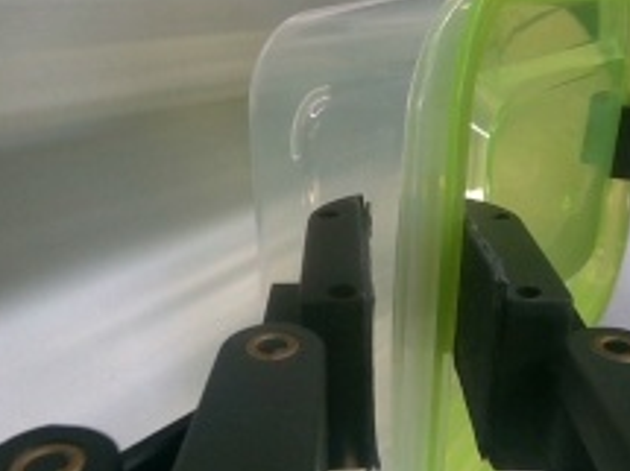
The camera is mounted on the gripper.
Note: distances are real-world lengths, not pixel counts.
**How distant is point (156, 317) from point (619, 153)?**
152 mm.

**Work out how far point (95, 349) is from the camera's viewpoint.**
169 mm.

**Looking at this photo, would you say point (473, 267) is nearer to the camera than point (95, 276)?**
Yes.

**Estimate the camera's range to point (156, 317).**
183 mm.

